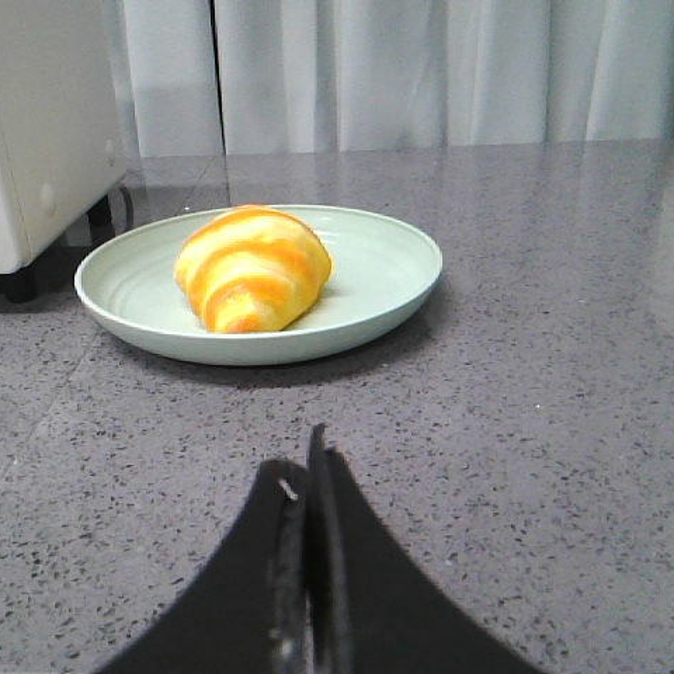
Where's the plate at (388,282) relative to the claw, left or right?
right
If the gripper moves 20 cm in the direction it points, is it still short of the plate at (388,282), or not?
yep
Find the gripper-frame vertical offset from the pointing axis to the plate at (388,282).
down by 4.7 cm
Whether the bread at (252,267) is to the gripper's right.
nope
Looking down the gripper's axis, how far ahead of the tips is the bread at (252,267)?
about 22.7 cm
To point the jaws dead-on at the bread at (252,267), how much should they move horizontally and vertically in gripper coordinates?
left by 2.3 cm, down by 2.3 cm
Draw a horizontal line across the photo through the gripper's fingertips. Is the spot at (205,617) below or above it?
below
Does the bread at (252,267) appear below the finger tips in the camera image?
nope
